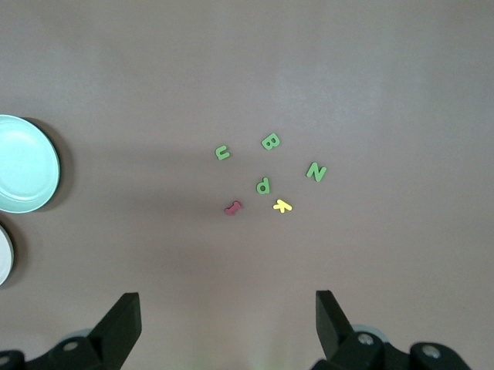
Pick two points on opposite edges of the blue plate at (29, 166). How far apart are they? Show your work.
Real size ≈ 17.7 cm
Opposite edges: (30, 122), (30, 211)
Apparent size = 211 − 122 = 89 px
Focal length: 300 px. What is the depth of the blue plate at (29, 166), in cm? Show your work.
Distance = focal length × real size ÷ apparent size = 300 × 17.7 ÷ 89 = 59.7 cm
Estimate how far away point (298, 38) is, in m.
0.53
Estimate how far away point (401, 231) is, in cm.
59.8
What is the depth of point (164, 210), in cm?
60.2
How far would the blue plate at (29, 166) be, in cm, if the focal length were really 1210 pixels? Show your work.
Distance = focal length × real size ÷ apparent size = 1210 × 17.7 ÷ 89 = 240.6 cm
